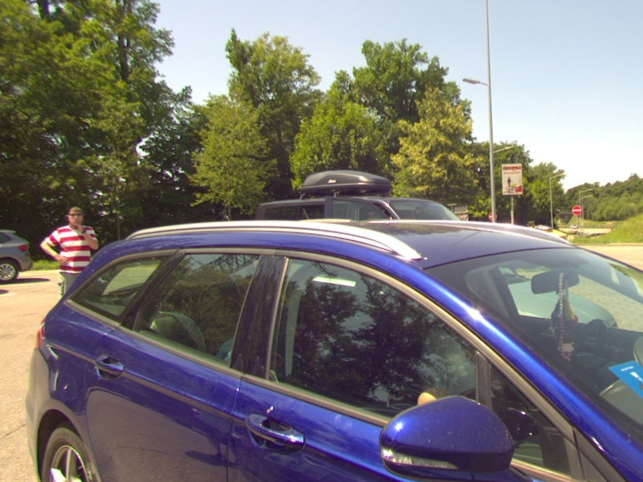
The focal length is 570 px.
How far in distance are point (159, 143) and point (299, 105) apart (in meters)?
17.9

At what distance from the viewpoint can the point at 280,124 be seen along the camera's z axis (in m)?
51.0

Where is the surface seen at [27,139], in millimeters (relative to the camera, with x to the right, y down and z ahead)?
(-13260, -4583, 28458)

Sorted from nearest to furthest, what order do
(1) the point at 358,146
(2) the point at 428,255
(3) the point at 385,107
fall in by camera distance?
(2) the point at 428,255
(1) the point at 358,146
(3) the point at 385,107

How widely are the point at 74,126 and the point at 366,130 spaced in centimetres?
1635

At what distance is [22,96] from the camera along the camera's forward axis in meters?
27.0

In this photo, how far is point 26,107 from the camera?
27706 mm

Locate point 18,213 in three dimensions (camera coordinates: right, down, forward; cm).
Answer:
(-1392, -126, 2911)

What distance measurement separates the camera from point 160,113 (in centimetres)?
4655

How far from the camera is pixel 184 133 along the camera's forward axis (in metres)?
42.1

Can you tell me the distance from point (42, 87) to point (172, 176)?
38.9 ft

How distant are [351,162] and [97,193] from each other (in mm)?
13869

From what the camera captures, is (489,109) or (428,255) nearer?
(428,255)

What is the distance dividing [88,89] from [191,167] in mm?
8139

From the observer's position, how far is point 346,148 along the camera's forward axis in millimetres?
39277

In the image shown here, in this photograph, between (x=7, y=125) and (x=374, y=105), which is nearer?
(x=7, y=125)

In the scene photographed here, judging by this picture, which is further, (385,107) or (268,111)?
(385,107)

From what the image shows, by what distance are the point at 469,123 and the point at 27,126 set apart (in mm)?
20061

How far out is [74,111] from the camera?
28652 millimetres

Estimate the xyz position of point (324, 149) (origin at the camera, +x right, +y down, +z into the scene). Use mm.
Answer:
(272, -5360, 34667)

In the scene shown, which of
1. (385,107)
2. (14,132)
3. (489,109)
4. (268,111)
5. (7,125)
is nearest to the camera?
(489,109)

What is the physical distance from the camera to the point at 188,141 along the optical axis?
40.6m

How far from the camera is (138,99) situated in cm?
3703
